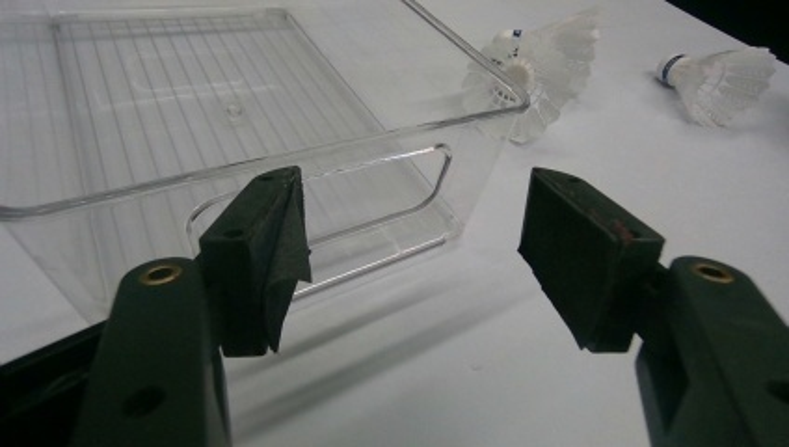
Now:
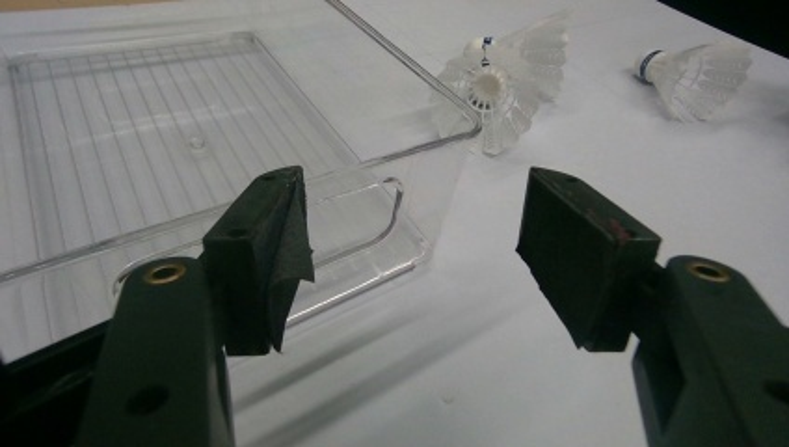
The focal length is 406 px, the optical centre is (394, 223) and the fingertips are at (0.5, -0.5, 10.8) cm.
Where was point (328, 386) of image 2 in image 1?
[360, 349]
